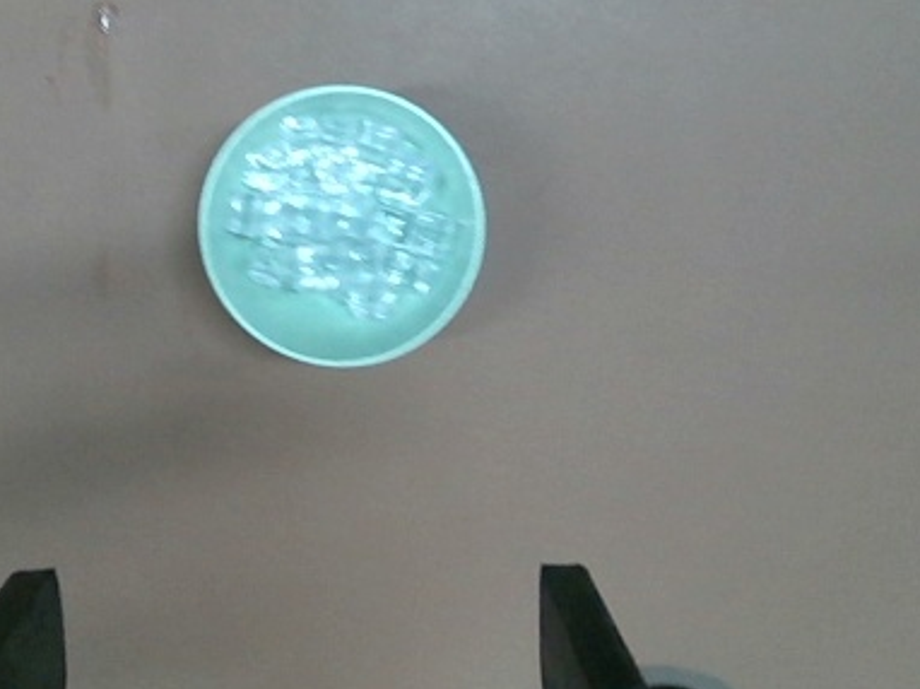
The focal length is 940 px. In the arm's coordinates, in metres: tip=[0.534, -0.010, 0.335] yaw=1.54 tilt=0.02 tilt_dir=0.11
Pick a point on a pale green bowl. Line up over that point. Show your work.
Pale green bowl: at (311, 328)
Spot straight below the gripper: (332, 284)
Gap right in the picture ≈ -0.010 m
Gap up in the picture ≈ -0.022 m
Picture right, in the arm's axes = (cos(yaw), sin(yaw)) = (cos(1.54), sin(1.54)) = (0.031, 1.000)
Picture up, in the arm's axes = (-sin(yaw), cos(yaw)) = (-1.000, 0.031)
Move = gap right × picture right + gap up × picture up = -0.010 × (0.031, 1.000) + (-0.022) × (-1.000, 0.031) = (0.022, -0.011) m
Goal = tip + move = (0.534, -0.010) + (0.022, -0.011) = (0.556, -0.021) m
Distance to move = √(0.022² + (-0.011)²) = 0.025 m
Lined up before moving (within 0.02 m)? 0.025 ≥ 0.02, so no
